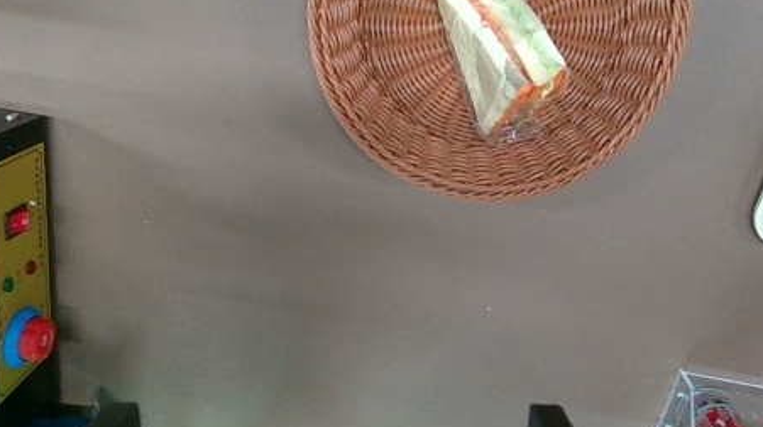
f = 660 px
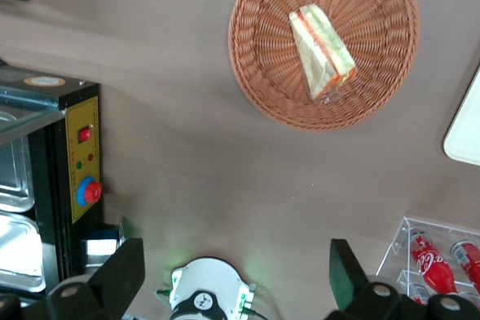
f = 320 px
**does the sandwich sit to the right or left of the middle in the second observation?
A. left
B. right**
B

